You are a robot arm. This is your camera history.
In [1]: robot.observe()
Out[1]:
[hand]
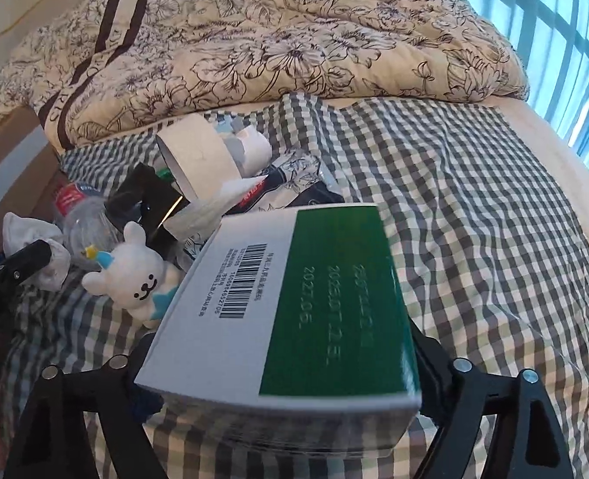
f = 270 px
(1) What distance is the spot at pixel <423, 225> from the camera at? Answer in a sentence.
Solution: From the lens, the spot at pixel <423, 225> is about 20.1 centimetres away.
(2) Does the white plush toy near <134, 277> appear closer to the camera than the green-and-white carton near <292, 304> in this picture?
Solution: Nope
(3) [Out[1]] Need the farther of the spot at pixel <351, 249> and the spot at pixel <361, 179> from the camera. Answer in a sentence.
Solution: Given the spot at pixel <351, 249> and the spot at pixel <361, 179>, the farther one from the lens is the spot at pixel <361, 179>.
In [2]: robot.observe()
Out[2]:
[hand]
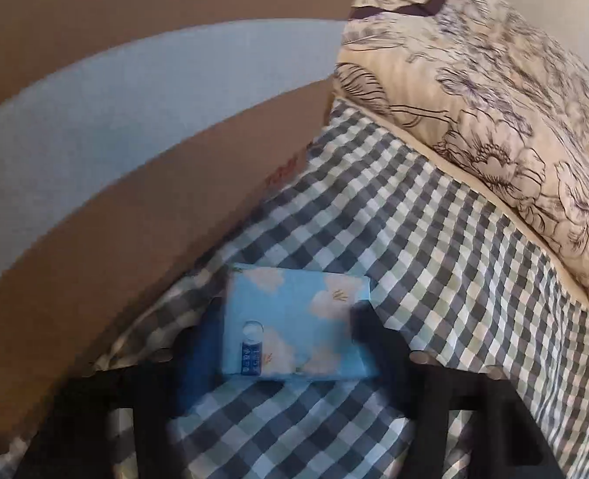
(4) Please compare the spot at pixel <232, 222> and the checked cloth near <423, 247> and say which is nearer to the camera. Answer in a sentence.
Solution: Checking the spot at pixel <232, 222> against the checked cloth near <423, 247>, the one with less depth is the spot at pixel <232, 222>.
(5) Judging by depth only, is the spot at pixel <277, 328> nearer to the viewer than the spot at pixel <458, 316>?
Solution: Yep
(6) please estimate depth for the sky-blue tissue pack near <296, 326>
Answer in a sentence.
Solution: The photo places the sky-blue tissue pack near <296, 326> at a depth of 11.7 centimetres.
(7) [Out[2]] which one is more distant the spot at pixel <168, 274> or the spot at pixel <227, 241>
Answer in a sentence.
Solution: Of the spot at pixel <168, 274> and the spot at pixel <227, 241>, the one with the larger depth is the spot at pixel <227, 241>.
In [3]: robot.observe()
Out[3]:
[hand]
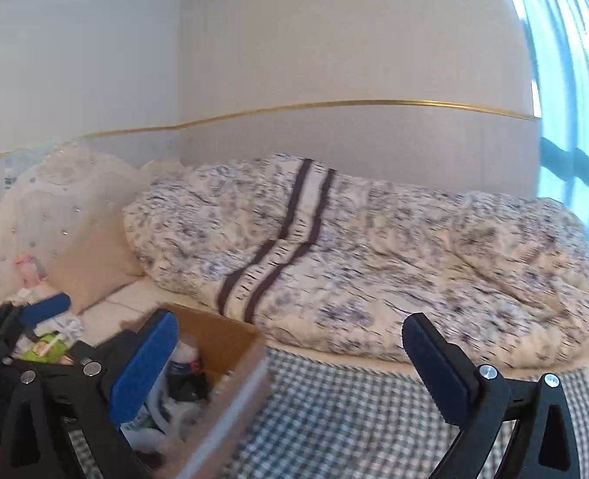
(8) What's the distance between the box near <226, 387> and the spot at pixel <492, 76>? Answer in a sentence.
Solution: Measured point to point, the box near <226, 387> and the spot at pixel <492, 76> are 138.8 centimetres apart.
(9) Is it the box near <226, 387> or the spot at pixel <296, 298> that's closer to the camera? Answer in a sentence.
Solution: In this photo, of the box near <226, 387> and the spot at pixel <296, 298>, the one closer to the camera is the box near <226, 387>.
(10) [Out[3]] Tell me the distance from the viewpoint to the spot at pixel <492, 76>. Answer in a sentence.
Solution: The camera sees the spot at pixel <492, 76> at a depth of 77.5 centimetres.
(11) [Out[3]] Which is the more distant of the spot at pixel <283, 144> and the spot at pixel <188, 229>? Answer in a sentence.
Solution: When the spot at pixel <283, 144> and the spot at pixel <188, 229> are compared by camera distance, the farther is the spot at pixel <283, 144>.
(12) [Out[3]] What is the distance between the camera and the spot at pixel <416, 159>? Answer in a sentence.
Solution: Seen from the camera, the spot at pixel <416, 159> lies at a depth of 106.0 centimetres.
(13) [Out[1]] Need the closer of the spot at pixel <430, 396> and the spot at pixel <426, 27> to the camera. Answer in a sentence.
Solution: Comparing the spot at pixel <430, 396> and the spot at pixel <426, 27>, the smaller distance from the camera belongs to the spot at pixel <430, 396>.
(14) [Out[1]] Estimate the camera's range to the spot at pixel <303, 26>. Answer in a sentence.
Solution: The distance from the camera to the spot at pixel <303, 26> is 38.5 centimetres.
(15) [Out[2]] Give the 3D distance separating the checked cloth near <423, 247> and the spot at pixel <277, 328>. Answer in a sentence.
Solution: The 3D distance between the checked cloth near <423, 247> and the spot at pixel <277, 328> comes to 10.9 centimetres.
